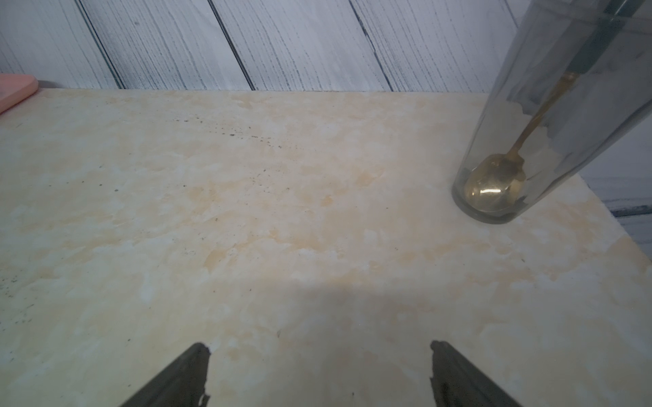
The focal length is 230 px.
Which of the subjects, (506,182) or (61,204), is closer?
(506,182)

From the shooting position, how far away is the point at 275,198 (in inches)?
8.80

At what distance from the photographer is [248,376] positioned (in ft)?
0.47

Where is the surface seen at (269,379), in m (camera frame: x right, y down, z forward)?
(-0.032, 0.097, 0.141)

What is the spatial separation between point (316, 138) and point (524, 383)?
0.854ft

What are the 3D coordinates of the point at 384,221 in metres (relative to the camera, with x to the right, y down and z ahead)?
(0.057, 0.009, 0.204)

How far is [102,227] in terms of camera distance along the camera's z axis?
20.9 centimetres

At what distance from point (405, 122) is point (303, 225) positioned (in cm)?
19.2

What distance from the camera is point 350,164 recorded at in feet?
0.82

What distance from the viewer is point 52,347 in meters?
0.15

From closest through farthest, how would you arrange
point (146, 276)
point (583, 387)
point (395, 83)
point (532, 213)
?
1. point (583, 387)
2. point (146, 276)
3. point (532, 213)
4. point (395, 83)

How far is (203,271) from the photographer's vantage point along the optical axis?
0.18 meters

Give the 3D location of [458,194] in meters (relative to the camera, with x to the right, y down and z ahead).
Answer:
(0.126, -0.015, 0.209)

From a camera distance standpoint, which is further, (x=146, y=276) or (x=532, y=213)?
(x=532, y=213)

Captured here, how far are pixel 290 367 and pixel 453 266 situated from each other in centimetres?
13.8

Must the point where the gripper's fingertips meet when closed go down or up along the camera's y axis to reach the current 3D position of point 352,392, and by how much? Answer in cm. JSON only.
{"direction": "down", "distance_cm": 5.0}

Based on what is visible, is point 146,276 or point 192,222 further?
point 192,222

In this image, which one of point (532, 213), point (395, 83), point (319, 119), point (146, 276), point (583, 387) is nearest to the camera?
point (583, 387)

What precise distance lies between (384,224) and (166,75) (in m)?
0.42

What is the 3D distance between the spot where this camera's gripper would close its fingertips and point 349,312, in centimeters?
7.1

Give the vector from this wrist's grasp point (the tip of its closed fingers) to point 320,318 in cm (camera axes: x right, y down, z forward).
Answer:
(-0.2, 1.9, 6.5)

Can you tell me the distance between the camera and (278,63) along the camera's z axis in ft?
1.15

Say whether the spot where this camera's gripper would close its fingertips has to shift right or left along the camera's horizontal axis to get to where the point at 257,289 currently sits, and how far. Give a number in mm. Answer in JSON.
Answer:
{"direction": "left", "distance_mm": 49}

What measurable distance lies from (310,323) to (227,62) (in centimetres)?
37.9

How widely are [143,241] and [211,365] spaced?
0.397 ft

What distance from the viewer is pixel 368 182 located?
23.3 centimetres

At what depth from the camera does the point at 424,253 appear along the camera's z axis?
0.19 meters
